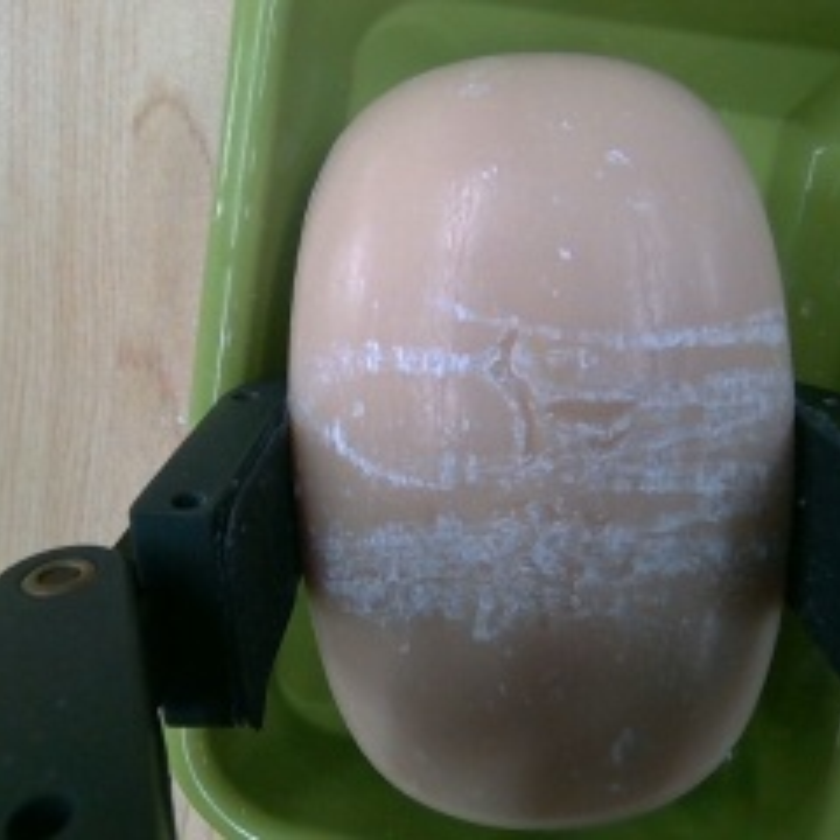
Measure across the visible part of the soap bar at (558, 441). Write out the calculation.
True size ≈ 4.8 cm
Opposite edges: (295, 441), (789, 441)
Size in the image = 789 - 295 = 494 px
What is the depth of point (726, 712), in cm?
7.8
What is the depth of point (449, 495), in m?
0.068
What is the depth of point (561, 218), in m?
0.066
